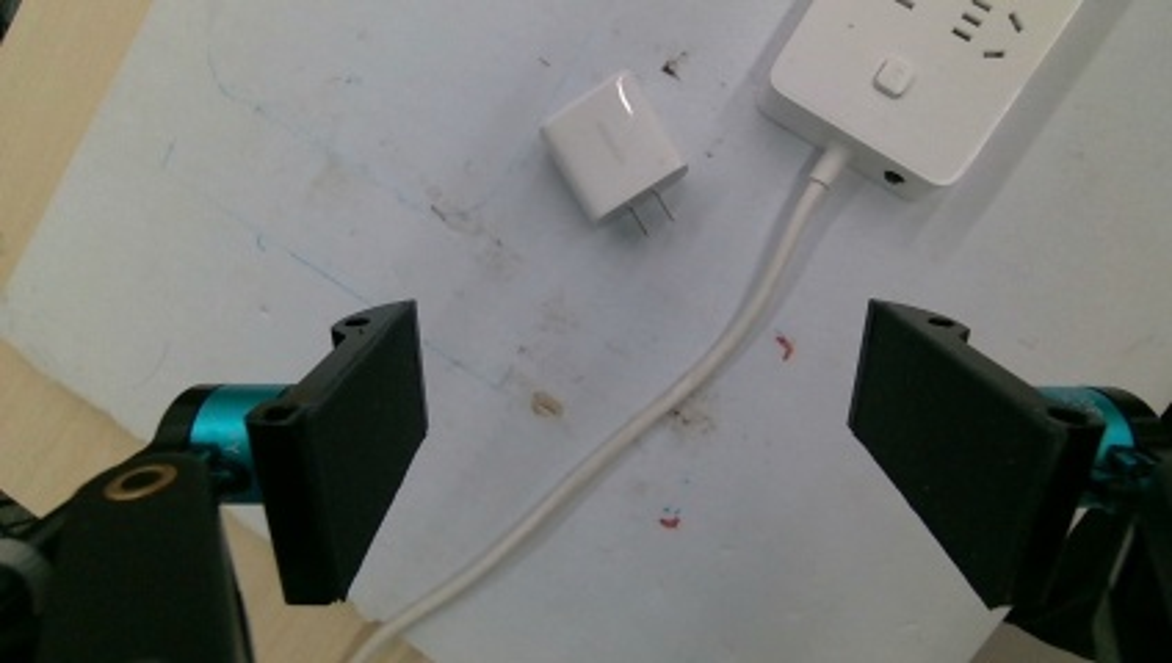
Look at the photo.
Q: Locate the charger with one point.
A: (615, 167)
